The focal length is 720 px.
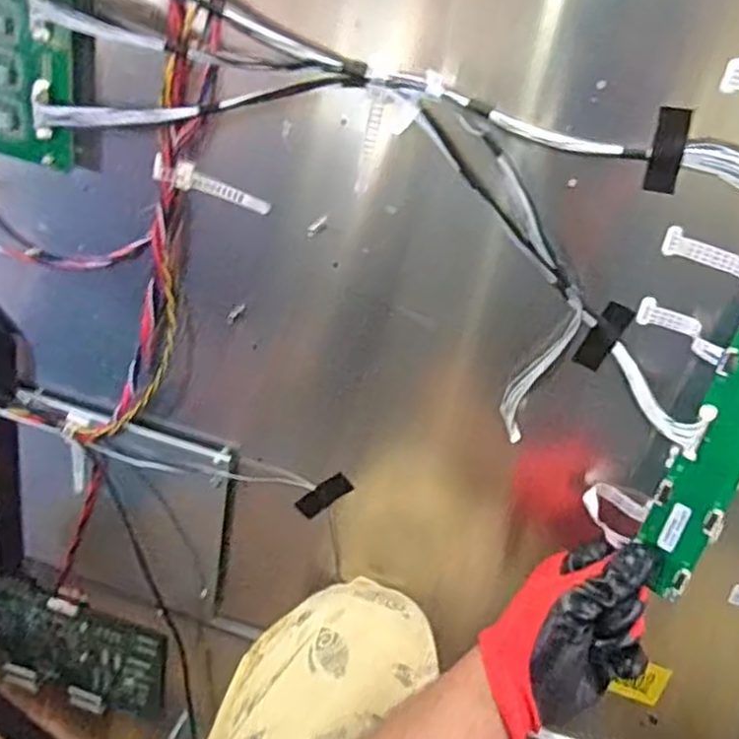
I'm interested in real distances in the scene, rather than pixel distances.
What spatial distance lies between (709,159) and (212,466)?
17.11 inches

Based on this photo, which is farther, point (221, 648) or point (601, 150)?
point (221, 648)

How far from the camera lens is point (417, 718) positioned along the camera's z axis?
46.7cm

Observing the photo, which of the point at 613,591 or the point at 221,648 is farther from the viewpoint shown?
the point at 221,648

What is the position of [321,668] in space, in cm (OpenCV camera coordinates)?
(-2.8, 20.2, 53.4)

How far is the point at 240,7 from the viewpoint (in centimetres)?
45.1

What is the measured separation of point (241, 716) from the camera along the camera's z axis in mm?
541

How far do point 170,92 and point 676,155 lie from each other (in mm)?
321

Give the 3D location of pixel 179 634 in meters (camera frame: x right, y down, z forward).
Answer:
(-0.165, 0.231, 0.704)

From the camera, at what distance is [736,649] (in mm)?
703

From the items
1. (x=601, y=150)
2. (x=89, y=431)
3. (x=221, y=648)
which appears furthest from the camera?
(x=221, y=648)

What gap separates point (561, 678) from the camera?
47.6 cm

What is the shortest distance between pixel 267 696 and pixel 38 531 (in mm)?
292

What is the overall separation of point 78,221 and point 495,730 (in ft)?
1.47

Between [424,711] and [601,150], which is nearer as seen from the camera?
[601,150]

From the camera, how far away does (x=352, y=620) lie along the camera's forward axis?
21.75 inches

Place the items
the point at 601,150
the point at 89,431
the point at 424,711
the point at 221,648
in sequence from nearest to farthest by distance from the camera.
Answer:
the point at 601,150 → the point at 424,711 → the point at 89,431 → the point at 221,648

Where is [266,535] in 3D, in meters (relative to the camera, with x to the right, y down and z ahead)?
(-0.094, 0.155, 0.742)

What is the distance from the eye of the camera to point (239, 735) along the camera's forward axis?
0.53 m

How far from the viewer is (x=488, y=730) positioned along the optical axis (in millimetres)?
466

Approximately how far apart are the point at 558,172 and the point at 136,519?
58.8 centimetres

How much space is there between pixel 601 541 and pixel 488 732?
0.463 ft

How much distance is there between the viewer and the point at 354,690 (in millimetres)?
523
